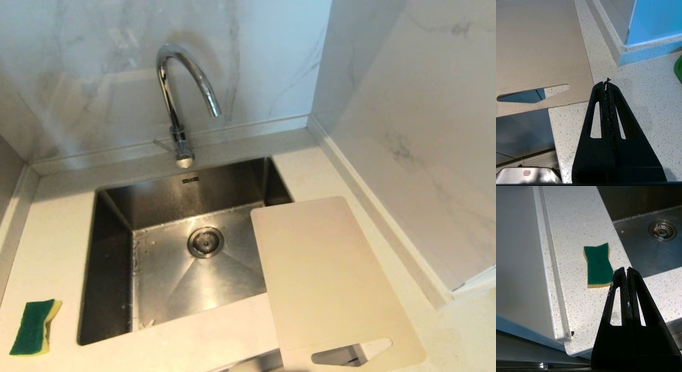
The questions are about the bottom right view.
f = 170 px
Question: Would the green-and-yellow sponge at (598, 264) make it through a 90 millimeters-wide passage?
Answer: Yes.

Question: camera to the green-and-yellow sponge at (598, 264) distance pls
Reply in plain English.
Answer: Along the camera's viewing axis, the green-and-yellow sponge at (598, 264) is 36.1 centimeters out.

